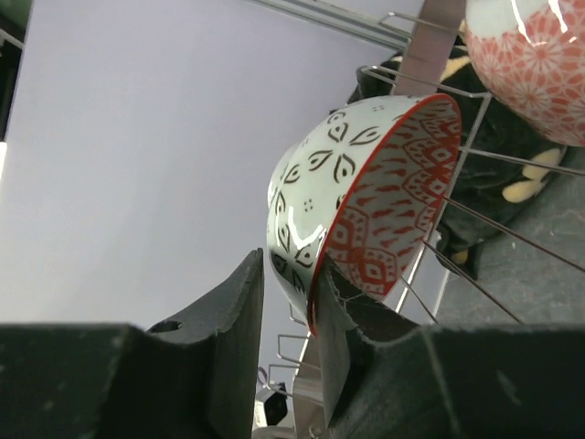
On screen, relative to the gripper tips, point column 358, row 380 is lower.
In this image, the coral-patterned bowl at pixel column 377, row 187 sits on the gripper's right.
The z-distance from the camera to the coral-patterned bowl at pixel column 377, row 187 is 19.8 cm.
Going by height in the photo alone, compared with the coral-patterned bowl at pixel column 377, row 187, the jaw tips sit lower.
